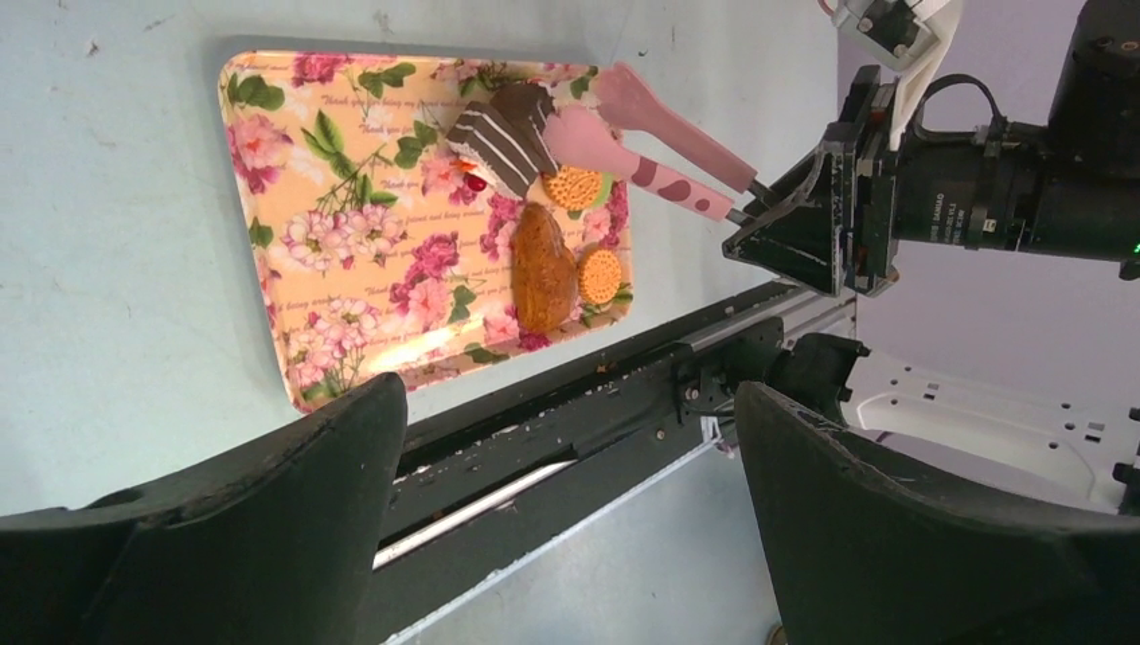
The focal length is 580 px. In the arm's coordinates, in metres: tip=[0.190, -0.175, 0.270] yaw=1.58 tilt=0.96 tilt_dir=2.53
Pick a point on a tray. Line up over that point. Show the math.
Tray: pixel (378, 241)
Spot straight below the gripper: (291, 301)
Offset right in the picture ≈ 0.055 m
Offset up in the picture ≈ 0.035 m
Picture right, in the arm's axes = (cos(yaw), sin(yaw)) = (cos(1.58), sin(1.58)) = (-0.009, 1.000)
Picture up, in the arm's axes = (-sin(yaw), cos(yaw)) = (-1.000, -0.009)
Move = offset right × picture right + offset up × picture up = 0.055 × (-0.009, 1.000) + 0.035 × (-1.000, -0.009) = (-0.035, 0.055) m
Target = tip + move = (0.190, -0.175) + (-0.035, 0.055) = (0.155, -0.120) m
Length of the move = √((-0.035)² + 0.055²) = 0.065 m
Lined up before moving (within 0.02 m)? 0.065 ≥ 0.02, so no
